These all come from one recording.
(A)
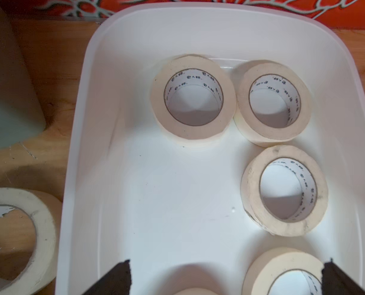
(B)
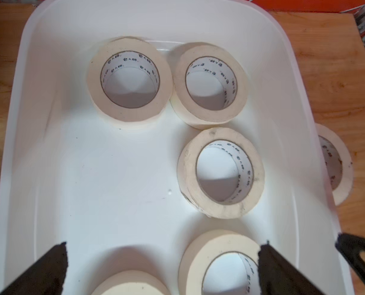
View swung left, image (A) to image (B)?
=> no
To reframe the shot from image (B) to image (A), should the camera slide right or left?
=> left
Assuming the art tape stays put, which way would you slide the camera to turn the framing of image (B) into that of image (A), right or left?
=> left
